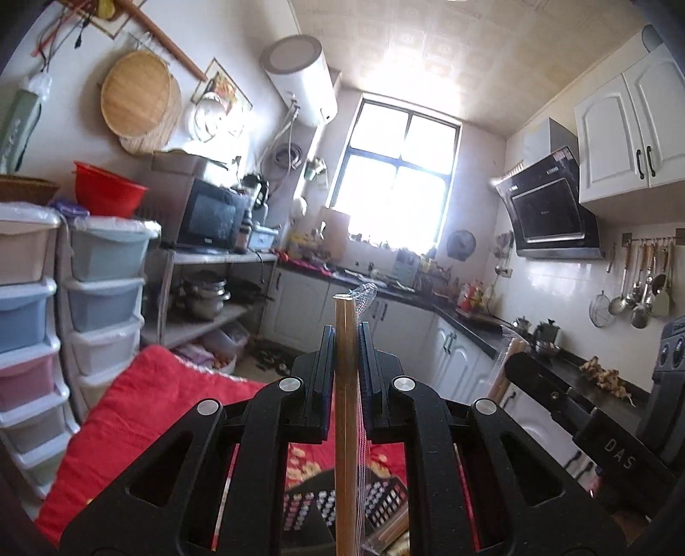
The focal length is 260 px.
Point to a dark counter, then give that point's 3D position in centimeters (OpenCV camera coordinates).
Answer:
(463,325), at (65.5, 28.7, 130.5)

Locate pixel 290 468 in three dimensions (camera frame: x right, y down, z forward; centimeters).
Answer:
(-8.5, 32.4, 34.3)

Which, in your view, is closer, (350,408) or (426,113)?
(350,408)

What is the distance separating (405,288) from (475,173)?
1.442 metres

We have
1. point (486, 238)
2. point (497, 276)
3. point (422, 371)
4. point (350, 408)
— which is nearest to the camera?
point (350, 408)

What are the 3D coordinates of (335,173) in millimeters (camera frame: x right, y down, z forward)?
(-68, -966, 2446)

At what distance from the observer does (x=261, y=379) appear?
1.553 m

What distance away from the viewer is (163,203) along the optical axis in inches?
31.36

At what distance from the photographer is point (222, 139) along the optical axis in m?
1.334

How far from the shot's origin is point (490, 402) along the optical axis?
2.53 inches

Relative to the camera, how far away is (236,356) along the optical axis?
1437 mm

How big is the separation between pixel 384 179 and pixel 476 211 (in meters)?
0.984

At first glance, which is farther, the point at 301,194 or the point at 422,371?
the point at 301,194

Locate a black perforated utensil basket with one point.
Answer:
(314, 504)

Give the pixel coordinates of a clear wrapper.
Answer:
[345,411]

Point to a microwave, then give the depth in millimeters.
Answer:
(210, 223), 964 millimeters

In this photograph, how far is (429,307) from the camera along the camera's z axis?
73.88 inches

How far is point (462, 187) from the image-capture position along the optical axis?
2.370m

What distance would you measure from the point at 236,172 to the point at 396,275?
1612 mm

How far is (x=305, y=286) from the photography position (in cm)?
194.6

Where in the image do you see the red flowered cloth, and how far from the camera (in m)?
(141, 411), 0.321 m

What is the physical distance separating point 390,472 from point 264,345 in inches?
68.70
